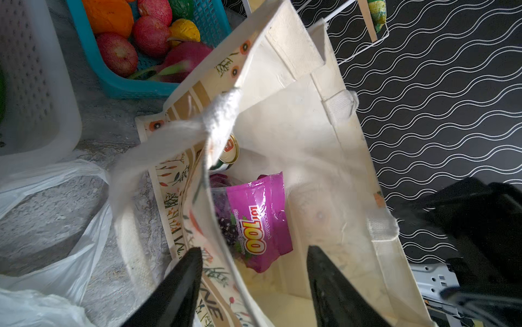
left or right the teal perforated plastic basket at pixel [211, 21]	left
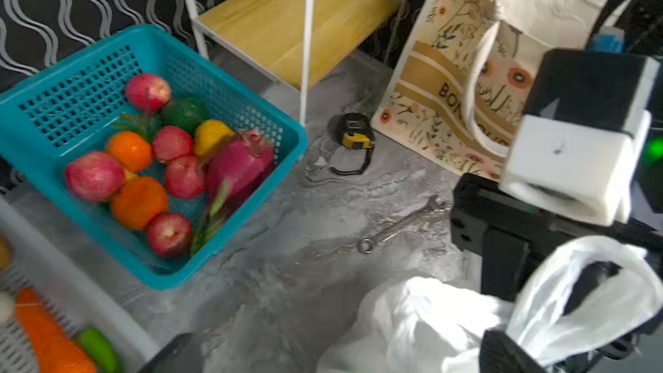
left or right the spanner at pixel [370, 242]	right
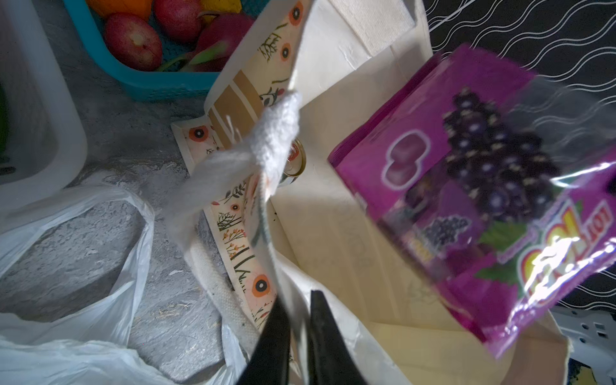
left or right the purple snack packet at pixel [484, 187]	right
